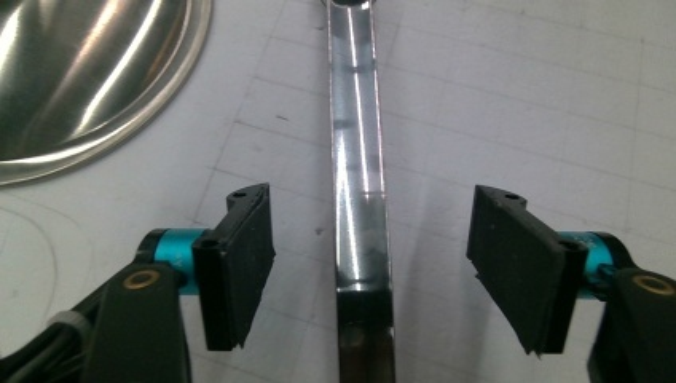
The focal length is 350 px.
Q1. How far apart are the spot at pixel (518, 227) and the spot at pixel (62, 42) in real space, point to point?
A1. 16.5 cm.

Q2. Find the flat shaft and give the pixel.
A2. (359, 120)

